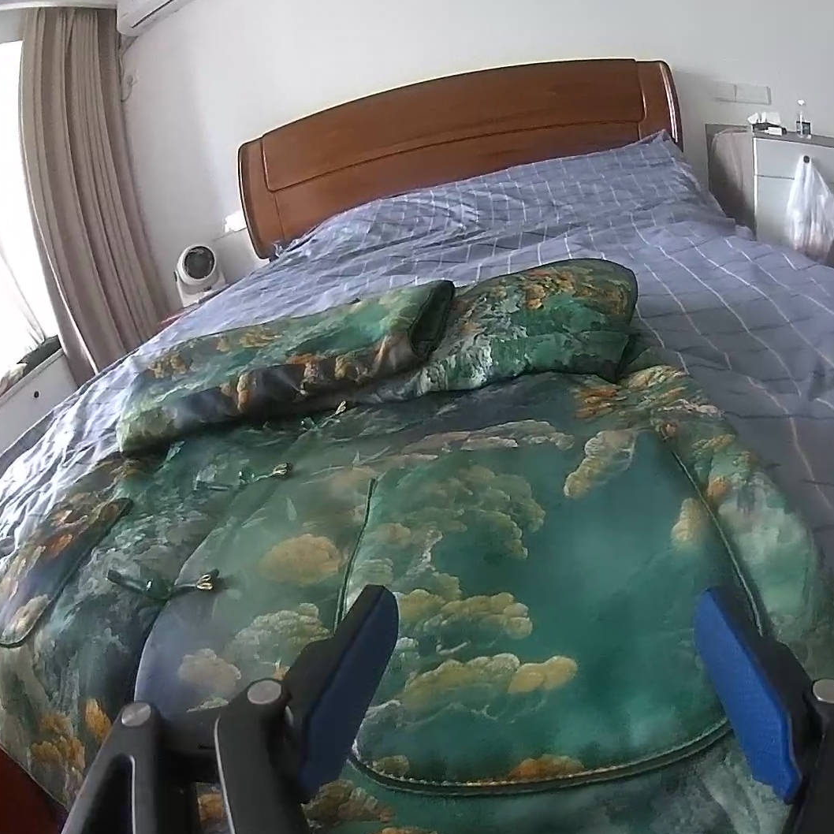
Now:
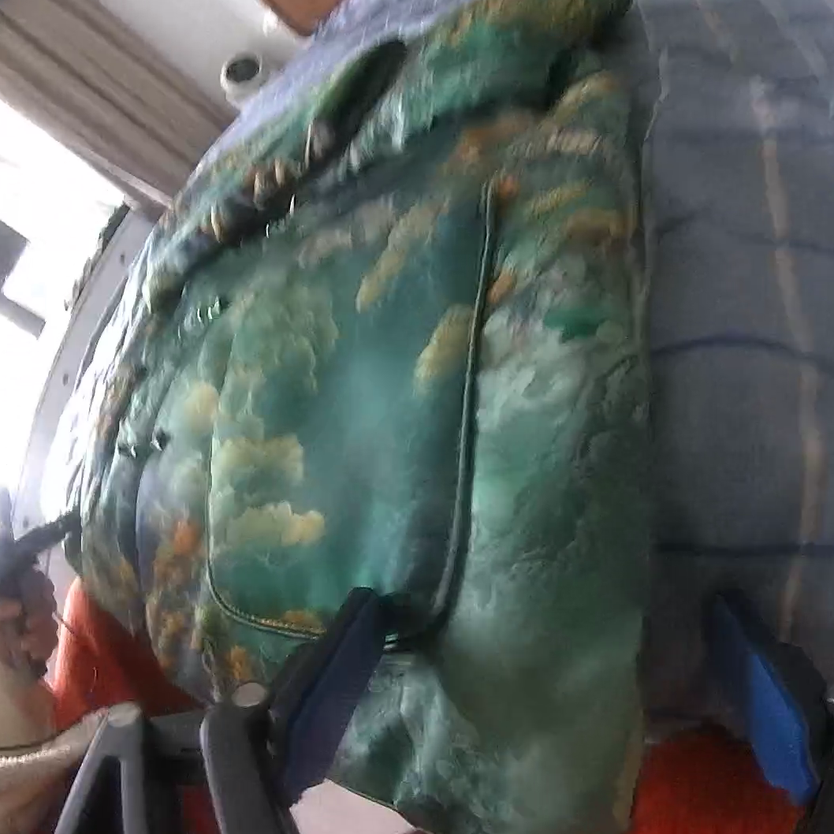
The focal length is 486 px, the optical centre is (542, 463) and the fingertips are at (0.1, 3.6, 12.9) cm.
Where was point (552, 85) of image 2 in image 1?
[621, 363]
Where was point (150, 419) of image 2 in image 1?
[174, 557]
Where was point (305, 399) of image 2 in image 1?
[511, 562]
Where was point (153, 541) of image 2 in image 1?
[194, 697]
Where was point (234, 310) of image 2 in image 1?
[333, 476]
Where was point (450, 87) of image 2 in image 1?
[544, 344]
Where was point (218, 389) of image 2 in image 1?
[342, 543]
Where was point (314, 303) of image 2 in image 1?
[503, 484]
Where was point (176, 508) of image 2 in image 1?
[256, 661]
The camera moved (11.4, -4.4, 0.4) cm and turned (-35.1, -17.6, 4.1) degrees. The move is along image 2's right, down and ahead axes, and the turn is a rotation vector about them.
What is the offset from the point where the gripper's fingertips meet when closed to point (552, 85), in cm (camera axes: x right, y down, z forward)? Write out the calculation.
Same point in image 1: (621, 363)
Lens distortion: large, but it has little effect on this depth
Without the rotation = (621, 363) rotated by (35.1, 17.6, -4.1) degrees = (848, -126)
Disparity in x = 848 - 552 = 296 px
Pixels from centre = 848 - 542 = 306 px
Depth = (focal length × move right - pixels from centre × move ahead) / disparity = (486 × 11.4 - 306 × 0.4) / 296 = (5540.4 - 122.4) / 296 = 5418 / 296 = 18.3 cm
Right of the camera ≈ 0.4 cm
Down from the camera ≈ -18.3 cm
Offset = (right, down, depth) - fingertips = (0.4, -18.3, 18.3) - (0.1, 3.6, 12.9) = (0.3, -21.9, 5.4) cm
Between the fingers? no
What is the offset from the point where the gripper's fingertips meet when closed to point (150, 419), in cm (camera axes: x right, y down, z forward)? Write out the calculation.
Same point in image 1: (174, 557)
Lens distortion: too large to triangulate
Depth by eye ≈ 21.9 cm
Right of the camera ≈ -23.4 cm
Down from the camera ≈ -2.6 cm
Offset = (right, down, depth) - fingertips = (-23.4, -2.6, 21.9) - (0.1, 3.6, 12.9) = (-23.5, -6.2, 9.0) cm
Between the fingers? no
